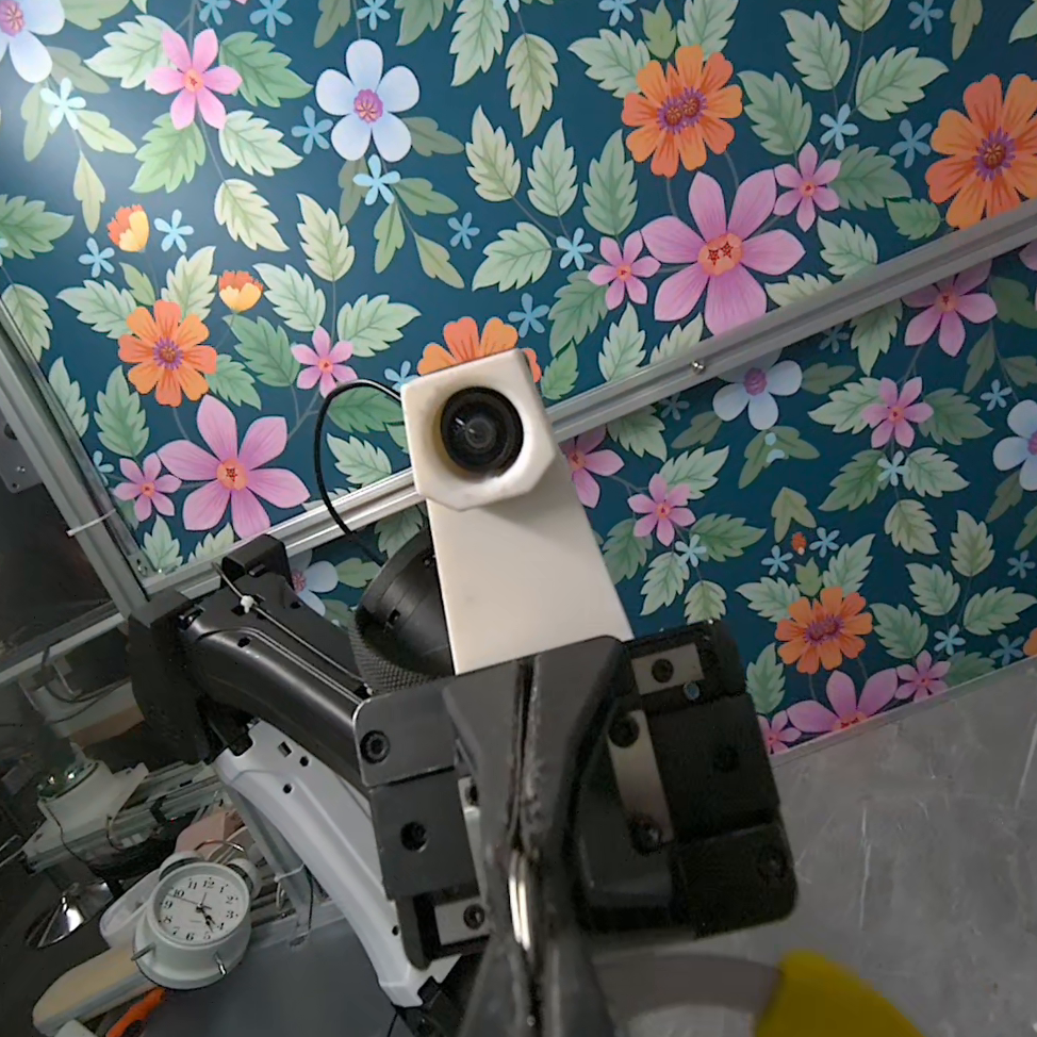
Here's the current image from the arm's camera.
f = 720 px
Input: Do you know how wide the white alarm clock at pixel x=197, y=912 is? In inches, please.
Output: 4.4
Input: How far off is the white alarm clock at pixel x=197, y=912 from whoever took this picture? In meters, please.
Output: 0.762
